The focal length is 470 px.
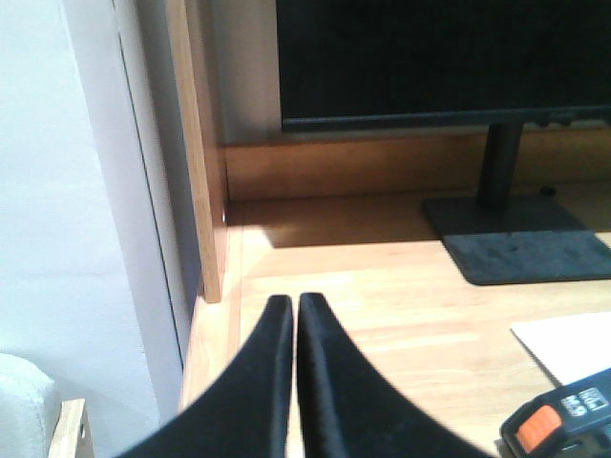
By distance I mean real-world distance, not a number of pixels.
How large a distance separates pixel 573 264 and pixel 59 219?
504mm

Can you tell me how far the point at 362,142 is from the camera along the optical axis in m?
0.635

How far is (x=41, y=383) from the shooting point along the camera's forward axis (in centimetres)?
43.2

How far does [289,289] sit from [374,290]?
3.41 inches

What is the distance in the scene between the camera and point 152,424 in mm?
531

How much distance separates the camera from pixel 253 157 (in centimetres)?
63.5

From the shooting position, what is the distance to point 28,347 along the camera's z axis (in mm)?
465

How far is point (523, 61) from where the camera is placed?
16.98 inches

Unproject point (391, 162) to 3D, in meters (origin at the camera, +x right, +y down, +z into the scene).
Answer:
(0.137, -0.067, 0.651)

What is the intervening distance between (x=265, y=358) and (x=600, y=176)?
0.759 m

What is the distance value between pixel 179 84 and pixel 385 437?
1.124ft

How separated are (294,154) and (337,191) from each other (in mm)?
84

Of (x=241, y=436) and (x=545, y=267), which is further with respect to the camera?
(x=545, y=267)

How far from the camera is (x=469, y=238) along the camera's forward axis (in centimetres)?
55.1

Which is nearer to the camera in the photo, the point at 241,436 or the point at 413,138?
the point at 241,436

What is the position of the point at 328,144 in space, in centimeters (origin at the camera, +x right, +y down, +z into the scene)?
(4.9, -8.9, 63.3)

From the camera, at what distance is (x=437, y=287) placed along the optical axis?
0.481 meters

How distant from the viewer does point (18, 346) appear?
1.515 feet

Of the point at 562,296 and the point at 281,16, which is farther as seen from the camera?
the point at 562,296

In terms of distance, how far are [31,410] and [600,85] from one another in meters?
0.588

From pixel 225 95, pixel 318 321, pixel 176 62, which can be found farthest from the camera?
pixel 225 95

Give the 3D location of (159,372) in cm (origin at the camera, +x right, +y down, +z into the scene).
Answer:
(-14.8, 18.0, 53.1)

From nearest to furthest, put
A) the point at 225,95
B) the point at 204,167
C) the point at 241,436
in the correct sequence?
1. the point at 241,436
2. the point at 204,167
3. the point at 225,95
